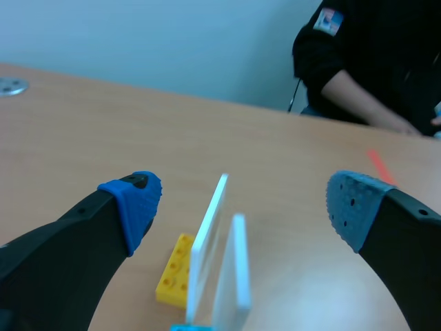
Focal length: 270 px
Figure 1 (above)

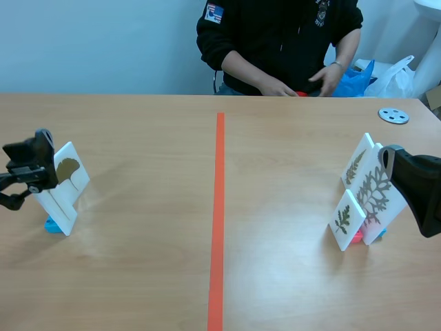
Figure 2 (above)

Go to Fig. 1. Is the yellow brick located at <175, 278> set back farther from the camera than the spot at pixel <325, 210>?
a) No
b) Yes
a
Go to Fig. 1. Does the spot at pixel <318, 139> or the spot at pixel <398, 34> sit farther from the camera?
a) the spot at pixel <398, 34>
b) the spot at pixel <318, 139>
a
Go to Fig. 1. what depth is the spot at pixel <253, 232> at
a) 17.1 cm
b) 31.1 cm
b
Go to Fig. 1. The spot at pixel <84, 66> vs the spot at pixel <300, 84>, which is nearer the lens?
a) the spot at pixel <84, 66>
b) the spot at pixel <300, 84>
a
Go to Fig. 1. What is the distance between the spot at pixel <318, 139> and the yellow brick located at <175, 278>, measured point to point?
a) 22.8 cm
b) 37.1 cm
b
